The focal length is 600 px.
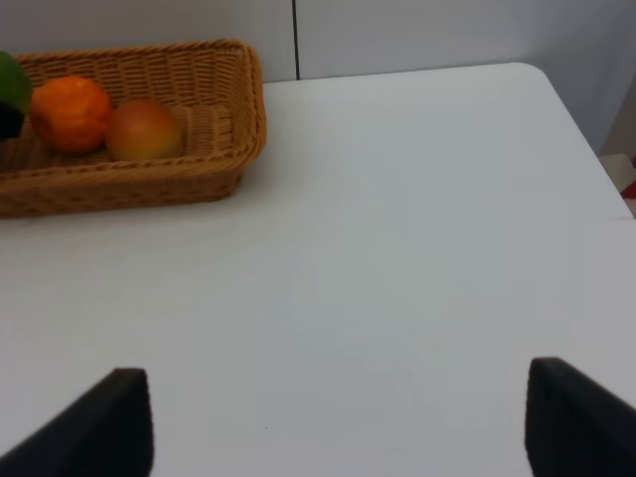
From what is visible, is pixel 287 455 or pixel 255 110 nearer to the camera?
pixel 287 455

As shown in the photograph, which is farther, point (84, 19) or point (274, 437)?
point (84, 19)

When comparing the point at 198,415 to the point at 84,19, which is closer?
the point at 198,415

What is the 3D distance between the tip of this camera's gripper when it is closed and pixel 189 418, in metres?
0.314

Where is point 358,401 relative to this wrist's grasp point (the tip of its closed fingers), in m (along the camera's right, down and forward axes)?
(0.023, 0.079, 0.293)

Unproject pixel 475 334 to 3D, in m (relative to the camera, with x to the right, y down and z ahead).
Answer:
(0.117, 0.068, 0.448)

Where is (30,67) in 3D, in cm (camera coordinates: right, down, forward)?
(-28.8, -17.5, 60.5)

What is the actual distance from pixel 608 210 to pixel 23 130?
0.569m

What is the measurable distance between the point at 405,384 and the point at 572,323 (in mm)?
139

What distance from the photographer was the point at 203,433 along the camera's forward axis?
400 mm

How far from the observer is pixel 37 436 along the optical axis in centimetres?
9.1

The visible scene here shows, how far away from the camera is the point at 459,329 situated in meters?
0.451

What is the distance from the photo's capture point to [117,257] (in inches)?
20.03

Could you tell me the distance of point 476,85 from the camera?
0.672m

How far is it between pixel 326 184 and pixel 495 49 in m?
0.279

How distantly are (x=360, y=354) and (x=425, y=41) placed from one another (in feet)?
1.285

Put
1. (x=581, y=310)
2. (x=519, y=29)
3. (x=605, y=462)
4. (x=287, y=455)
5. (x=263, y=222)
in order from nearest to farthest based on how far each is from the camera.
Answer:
(x=605, y=462)
(x=287, y=455)
(x=581, y=310)
(x=263, y=222)
(x=519, y=29)

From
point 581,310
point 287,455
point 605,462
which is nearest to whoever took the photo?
point 605,462

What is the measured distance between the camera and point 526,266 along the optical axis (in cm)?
49.1

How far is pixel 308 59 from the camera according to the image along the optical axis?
66.9 cm

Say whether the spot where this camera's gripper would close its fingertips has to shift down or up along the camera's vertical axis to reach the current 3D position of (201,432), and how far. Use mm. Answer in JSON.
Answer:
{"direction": "down", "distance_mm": 96}

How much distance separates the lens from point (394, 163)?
58.4 centimetres

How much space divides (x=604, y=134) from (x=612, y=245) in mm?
352

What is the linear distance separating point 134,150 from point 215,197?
3.13 inches

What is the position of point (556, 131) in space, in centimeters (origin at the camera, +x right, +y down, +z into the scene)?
(24.1, -11.2, 61.2)

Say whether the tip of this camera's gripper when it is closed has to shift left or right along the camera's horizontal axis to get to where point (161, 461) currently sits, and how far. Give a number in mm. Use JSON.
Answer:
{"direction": "left", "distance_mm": 105}

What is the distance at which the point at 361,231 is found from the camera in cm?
52.4
